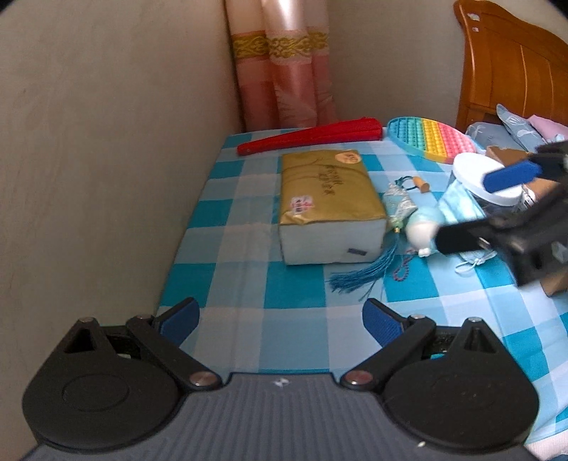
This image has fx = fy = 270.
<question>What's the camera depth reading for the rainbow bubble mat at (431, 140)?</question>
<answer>around 43.3 cm</answer>
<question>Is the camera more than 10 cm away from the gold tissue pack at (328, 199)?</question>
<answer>yes</answer>
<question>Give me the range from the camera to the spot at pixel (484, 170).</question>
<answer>around 24.3 cm</answer>
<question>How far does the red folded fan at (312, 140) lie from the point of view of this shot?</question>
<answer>around 45.0 cm</answer>
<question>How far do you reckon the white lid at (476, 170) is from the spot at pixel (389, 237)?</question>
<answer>around 14.0 cm</answer>
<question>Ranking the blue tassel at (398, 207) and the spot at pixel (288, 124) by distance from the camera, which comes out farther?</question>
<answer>the spot at pixel (288, 124)</answer>
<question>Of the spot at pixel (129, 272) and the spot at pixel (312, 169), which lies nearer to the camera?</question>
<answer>the spot at pixel (129, 272)</answer>
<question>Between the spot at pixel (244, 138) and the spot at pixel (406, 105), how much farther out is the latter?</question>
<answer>around 54.1 cm</answer>
